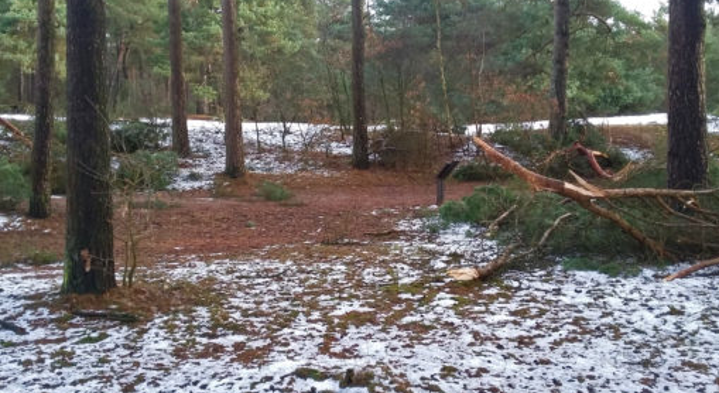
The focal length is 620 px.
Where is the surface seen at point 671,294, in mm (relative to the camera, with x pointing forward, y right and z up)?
(4979, 2437, -766)

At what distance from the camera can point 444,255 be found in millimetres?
6688

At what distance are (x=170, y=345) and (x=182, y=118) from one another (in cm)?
1280

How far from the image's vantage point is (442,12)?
83.6 ft

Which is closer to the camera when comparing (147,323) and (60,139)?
(147,323)

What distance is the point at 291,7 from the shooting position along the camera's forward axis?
94.2 feet

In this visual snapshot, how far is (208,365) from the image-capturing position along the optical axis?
385 centimetres

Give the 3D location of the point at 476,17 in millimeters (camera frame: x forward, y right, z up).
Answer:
(24855, 4657, 7112)

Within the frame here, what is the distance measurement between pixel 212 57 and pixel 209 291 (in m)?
27.6

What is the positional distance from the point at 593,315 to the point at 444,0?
22.3 meters

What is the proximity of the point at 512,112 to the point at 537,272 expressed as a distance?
11267mm

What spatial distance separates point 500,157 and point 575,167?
9095 mm

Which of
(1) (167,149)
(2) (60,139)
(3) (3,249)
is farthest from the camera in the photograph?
(1) (167,149)

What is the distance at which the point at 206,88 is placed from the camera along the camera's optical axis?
31.3 metres

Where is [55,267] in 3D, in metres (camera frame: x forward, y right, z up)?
(6.68, -3.29, -0.77)

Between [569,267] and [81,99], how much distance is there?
443 cm

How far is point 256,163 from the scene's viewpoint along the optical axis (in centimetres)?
1640

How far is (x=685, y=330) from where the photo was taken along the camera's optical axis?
4.35m

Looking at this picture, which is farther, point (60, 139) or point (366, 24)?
point (366, 24)

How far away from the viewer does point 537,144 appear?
15364 millimetres

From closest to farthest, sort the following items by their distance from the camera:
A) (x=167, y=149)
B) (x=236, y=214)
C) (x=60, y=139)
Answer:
(x=236, y=214) < (x=60, y=139) < (x=167, y=149)

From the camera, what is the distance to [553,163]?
36.8 ft
